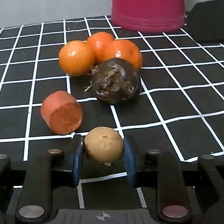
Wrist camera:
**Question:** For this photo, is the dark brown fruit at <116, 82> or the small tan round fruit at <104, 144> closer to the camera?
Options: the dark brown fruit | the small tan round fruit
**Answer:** the small tan round fruit

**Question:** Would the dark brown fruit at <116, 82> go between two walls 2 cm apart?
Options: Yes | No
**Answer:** No

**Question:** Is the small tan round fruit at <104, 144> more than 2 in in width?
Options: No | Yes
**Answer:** No

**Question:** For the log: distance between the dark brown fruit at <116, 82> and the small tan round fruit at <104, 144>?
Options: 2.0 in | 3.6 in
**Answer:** 3.6 in

